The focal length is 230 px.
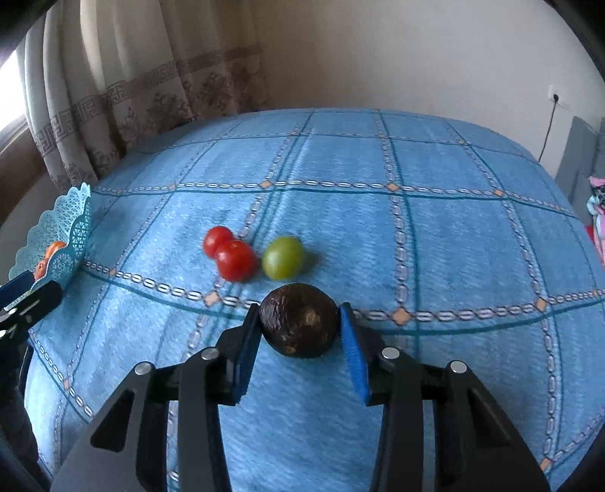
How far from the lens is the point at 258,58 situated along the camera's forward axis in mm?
758

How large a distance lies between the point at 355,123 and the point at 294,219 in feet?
0.77

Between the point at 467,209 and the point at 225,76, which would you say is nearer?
the point at 467,209

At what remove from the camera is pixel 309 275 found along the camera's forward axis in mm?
157

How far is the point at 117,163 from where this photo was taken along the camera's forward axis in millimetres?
337

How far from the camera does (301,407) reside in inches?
4.06

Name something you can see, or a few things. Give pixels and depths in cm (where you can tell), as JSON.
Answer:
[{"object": "blue checked tablecloth", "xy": [416, 246], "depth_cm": 16.0}, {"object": "dark brown round fruit", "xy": [299, 326], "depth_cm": 10.4}, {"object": "green grape", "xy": [284, 257], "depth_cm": 14.3}, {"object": "cable", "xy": [555, 98]}]

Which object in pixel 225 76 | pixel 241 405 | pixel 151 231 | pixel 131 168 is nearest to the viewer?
pixel 241 405

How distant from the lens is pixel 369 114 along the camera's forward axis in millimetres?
354

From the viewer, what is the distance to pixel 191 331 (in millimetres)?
137

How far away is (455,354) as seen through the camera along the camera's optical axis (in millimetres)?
105

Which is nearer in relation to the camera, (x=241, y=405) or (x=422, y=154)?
(x=241, y=405)

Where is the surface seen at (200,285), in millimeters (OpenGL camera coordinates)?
(-74, -27, -160)

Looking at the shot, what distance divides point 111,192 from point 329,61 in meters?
0.95

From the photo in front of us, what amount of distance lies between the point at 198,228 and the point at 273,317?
0.13 meters

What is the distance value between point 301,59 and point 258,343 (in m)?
1.08

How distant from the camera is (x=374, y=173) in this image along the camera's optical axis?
222 mm

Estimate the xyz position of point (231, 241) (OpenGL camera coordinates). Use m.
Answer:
(-0.046, 0.005, -0.153)
